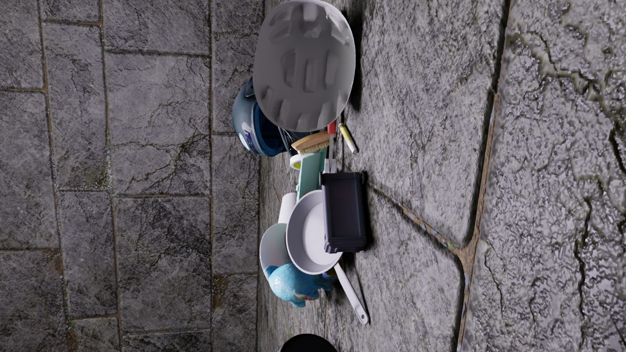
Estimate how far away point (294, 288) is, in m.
1.094
